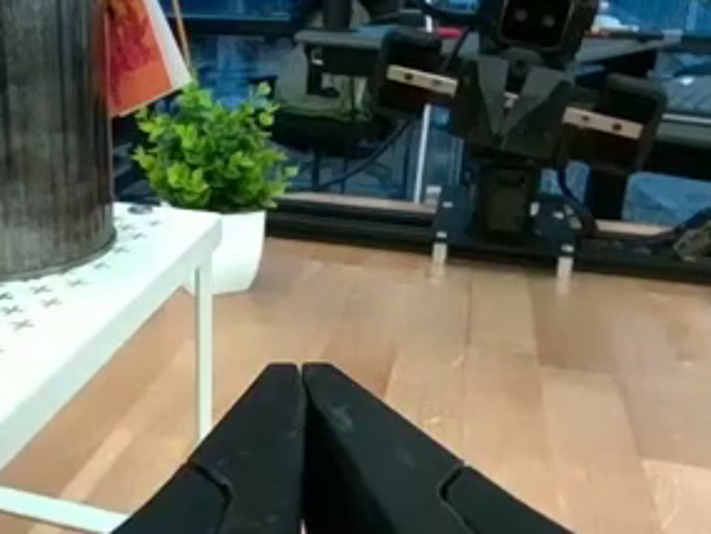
The z-distance from the camera to the spot at pixel (592, 258) is 77.2cm.
The z-distance from the camera to the spot at pixel (230, 203) is 61.5cm.
The z-distance from the camera to the spot at pixel (372, 450) is 7.9cm.
The z-distance from the camera to the spot at pixel (415, 63) is 59.2cm.
